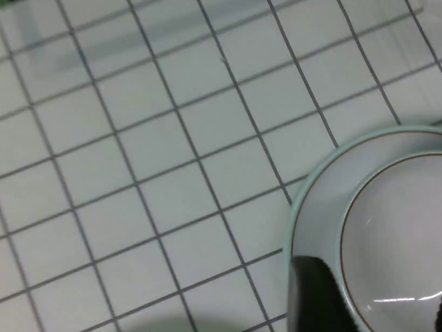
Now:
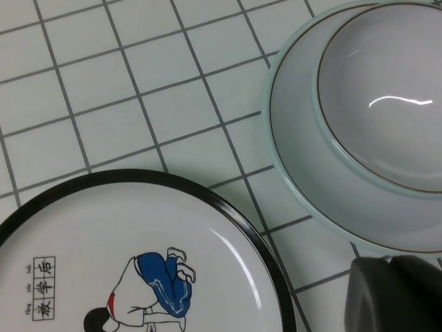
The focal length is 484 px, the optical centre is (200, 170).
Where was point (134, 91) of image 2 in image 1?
[153, 232]
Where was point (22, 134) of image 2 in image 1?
[47, 285]
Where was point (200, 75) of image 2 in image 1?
[218, 210]
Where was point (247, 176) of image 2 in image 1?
[271, 322]
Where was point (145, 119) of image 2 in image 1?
[166, 262]
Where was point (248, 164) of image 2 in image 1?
[272, 308]
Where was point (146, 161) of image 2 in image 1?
[170, 310]
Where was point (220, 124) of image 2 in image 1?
[241, 264]
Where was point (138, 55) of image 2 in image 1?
[155, 191]
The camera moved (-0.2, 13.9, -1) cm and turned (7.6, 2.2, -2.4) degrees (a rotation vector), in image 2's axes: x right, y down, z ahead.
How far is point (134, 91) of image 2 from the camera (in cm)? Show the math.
In image 1: (153, 232)
Lens distortion: small
With the camera's turn undone = (153, 232) rotated by (-7.6, -2.2, 2.4) degrees = (129, 297)
Shift in y = 297 - 91 = 206 px
Pixels from centre = 297 - 170 = 127 px
Depth = (focal length · move down - pixels from centre · move ahead) / shift = (484 · 13.9 - 127 · (-1)) / 206 = (6727.6 - (-127)) / 206 = 6854.6 / 206 = 33.3 cm
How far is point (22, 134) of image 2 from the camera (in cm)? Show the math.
In image 1: (47, 285)
Lens distortion: small
With the camera's turn undone = (47, 285) rotated by (-7.6, -2.2, 2.4) degrees = (13, 350)
Shift in y = 350 - 134 = 216 px
Pixels from centre = 350 - 170 = 180 px
Depth = (focal length · move down - pixels from centre · move ahead) / shift = (484 · 13.9 - 180 · (-1)) / 216 = (6727.6 - (-180)) / 216 = 6907.6 / 216 = 32.0 cm
